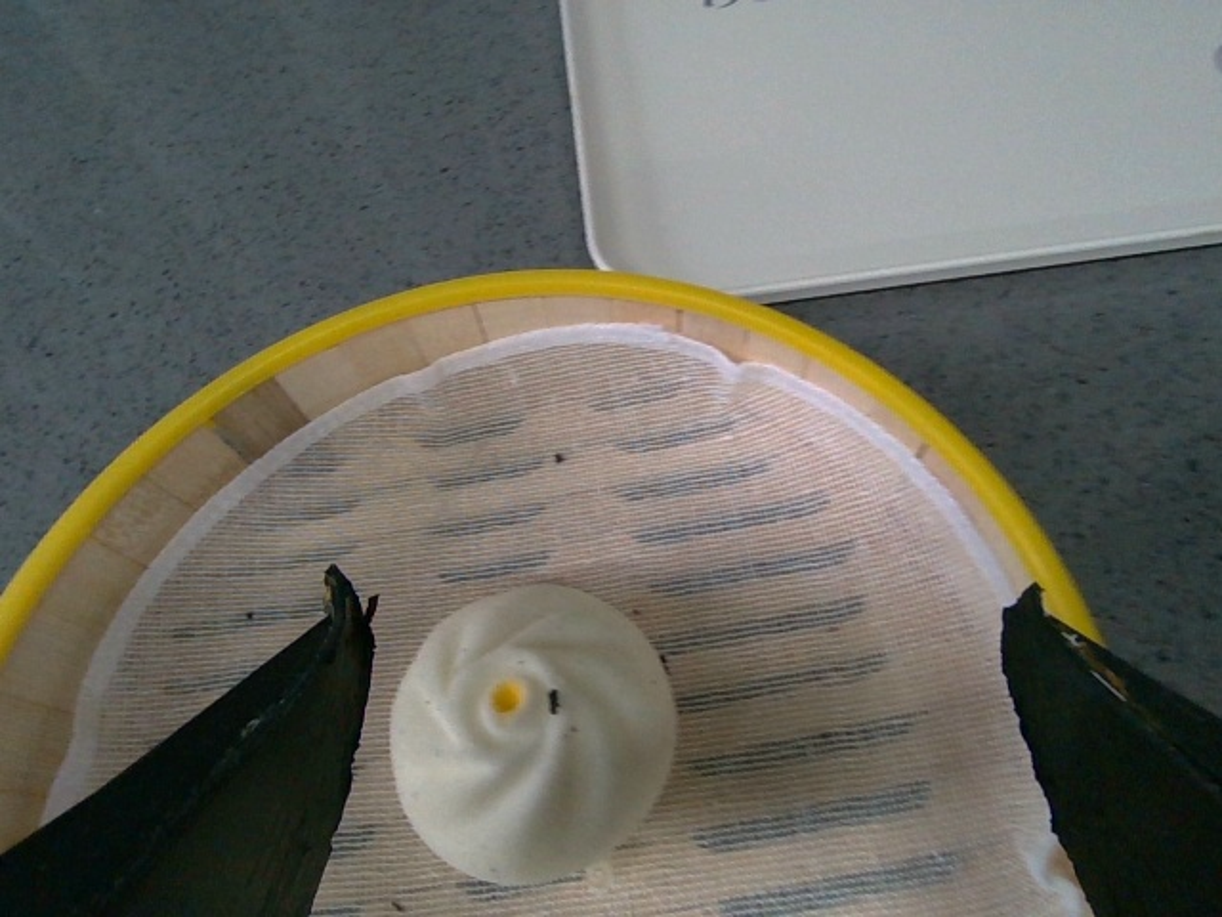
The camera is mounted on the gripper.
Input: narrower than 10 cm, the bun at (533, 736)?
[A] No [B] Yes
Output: [B] Yes
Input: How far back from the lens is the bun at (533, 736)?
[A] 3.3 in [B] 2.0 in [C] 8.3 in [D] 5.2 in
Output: [D] 5.2 in
